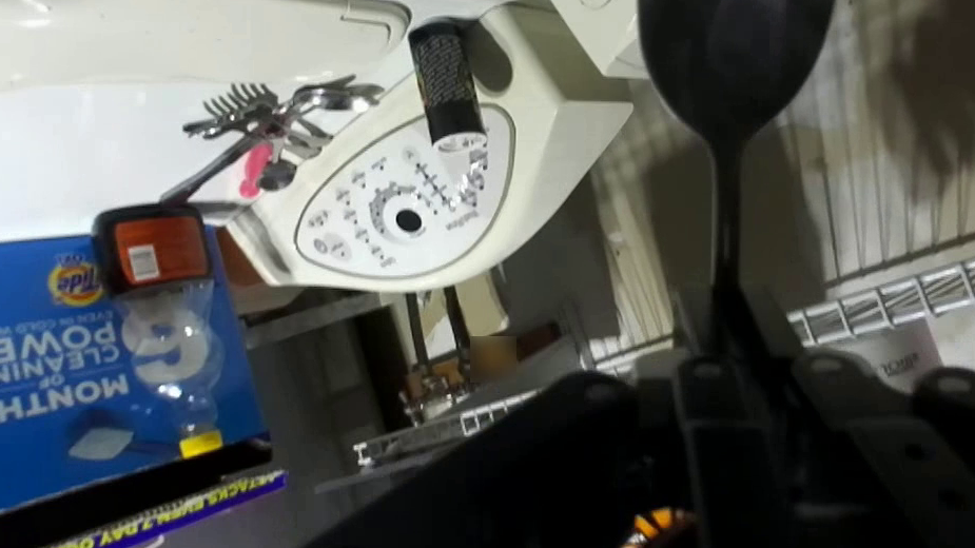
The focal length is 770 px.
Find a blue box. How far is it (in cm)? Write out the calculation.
Pixel: (38, 415)
Opposite edges: (24, 242), (87, 485)
Apparent size = sqrt((87 - 24)^2 + (485 - 242)^2) = 251 px
Actual size: about 23.9 cm
Distance = focal length * actual size / apparent size = 770 * 23.9 / 251 = 73.3 cm
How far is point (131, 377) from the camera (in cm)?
75.6
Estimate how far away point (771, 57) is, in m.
0.158
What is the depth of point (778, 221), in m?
0.857
